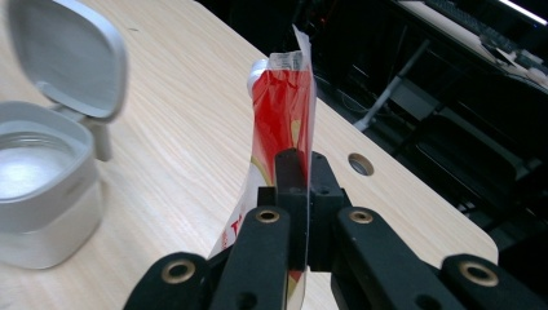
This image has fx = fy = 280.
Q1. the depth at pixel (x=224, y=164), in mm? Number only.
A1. 361

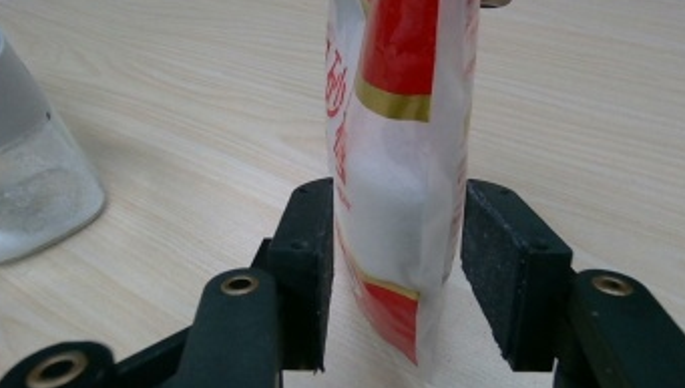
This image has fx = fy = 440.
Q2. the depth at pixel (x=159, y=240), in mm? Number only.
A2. 252

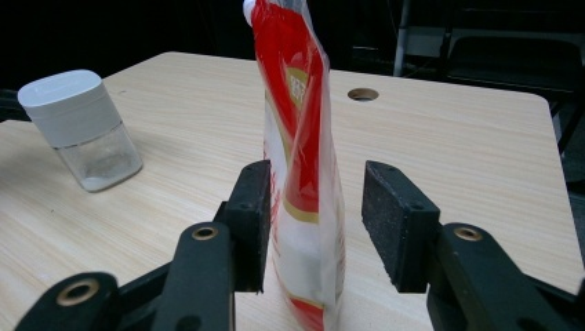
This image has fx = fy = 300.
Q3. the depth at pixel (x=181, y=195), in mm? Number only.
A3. 334

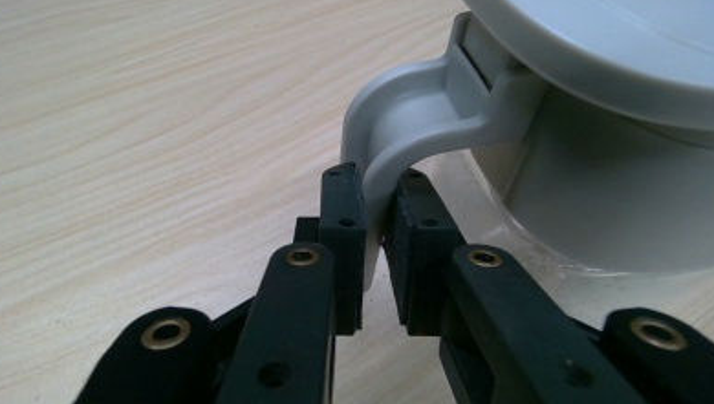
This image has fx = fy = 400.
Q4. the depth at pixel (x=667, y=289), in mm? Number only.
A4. 155

